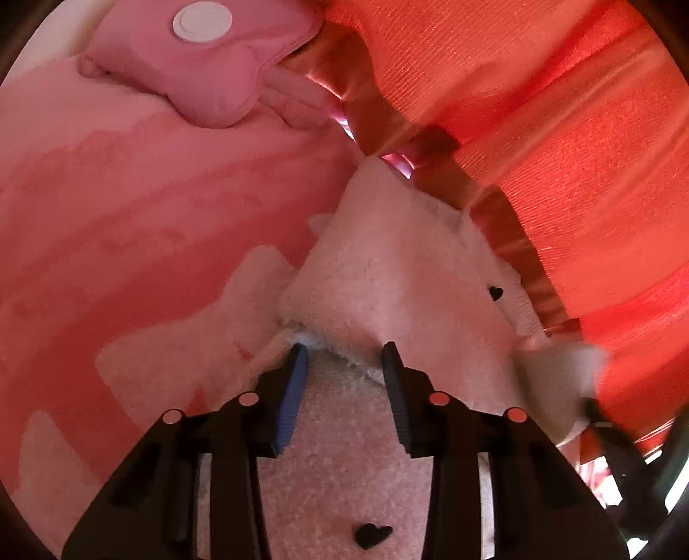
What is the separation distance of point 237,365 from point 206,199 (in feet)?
0.29

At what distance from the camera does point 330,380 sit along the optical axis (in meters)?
0.12

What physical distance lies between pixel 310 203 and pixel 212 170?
68 mm

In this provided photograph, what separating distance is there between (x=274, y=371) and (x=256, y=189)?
0.11 metres

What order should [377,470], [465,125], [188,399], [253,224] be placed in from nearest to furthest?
[188,399] < [377,470] < [253,224] < [465,125]

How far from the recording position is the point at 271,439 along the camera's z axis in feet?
0.21

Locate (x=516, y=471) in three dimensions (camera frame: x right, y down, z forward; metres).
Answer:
(0.047, 0.050, 0.047)

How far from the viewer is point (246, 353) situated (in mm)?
102

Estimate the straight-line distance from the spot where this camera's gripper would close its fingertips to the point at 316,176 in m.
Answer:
0.13

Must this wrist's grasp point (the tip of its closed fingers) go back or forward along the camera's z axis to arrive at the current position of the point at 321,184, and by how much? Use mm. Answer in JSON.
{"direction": "forward", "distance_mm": 59}

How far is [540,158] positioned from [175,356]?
11.98 inches

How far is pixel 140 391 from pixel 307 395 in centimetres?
7.0

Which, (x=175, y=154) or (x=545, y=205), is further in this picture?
(x=545, y=205)

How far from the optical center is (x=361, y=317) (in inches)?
5.02

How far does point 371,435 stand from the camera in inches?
4.32

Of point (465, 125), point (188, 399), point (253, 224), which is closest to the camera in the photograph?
point (188, 399)

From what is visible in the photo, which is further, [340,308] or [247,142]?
[247,142]

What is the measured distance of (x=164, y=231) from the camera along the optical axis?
10.2cm

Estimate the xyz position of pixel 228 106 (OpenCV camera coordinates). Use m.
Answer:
(-0.081, -0.127, 0.145)

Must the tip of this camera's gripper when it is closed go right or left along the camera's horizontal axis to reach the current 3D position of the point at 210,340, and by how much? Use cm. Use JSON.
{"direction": "left", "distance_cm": 5.2}

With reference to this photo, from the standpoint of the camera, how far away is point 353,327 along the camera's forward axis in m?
0.12

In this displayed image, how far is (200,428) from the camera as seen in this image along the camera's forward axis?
67 millimetres

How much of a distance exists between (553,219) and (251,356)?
0.30 metres

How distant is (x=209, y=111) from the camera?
0.454ft

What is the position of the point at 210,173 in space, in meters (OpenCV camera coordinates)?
(-0.077, -0.065, 0.131)

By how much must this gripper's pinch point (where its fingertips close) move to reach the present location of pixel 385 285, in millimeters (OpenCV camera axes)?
(24, -35, 15)

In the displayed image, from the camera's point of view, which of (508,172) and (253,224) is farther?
(508,172)
